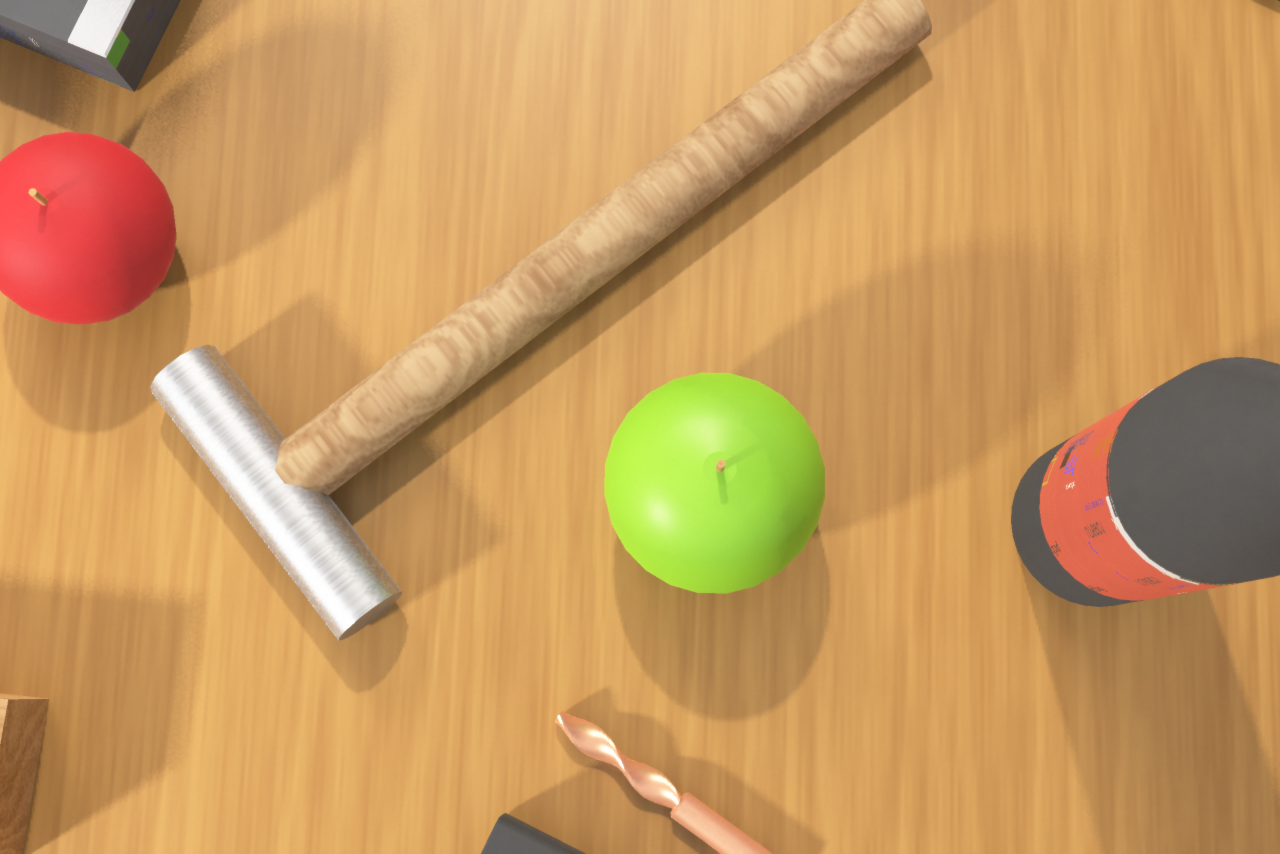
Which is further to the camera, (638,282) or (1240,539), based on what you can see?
(638,282)

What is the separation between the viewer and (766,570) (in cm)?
50.2

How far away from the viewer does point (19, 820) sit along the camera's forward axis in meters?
0.527

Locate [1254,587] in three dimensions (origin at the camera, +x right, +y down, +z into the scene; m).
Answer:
(0.217, 0.057, 0.549)

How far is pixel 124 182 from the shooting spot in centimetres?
51.9

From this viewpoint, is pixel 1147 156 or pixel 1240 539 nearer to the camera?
pixel 1240 539

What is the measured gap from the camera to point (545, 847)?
1.678 ft

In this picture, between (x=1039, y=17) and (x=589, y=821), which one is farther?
(x=1039, y=17)

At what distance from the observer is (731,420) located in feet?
1.614

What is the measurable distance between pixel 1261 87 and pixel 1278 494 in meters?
0.263

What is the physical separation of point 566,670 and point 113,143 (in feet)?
0.781

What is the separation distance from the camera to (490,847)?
1.677 ft

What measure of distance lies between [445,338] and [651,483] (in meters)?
0.097

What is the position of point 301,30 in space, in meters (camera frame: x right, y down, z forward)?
(-0.127, -0.148, 0.583)

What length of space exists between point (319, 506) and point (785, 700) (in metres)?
0.174

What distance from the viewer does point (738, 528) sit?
0.488 metres

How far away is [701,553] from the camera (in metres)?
0.492
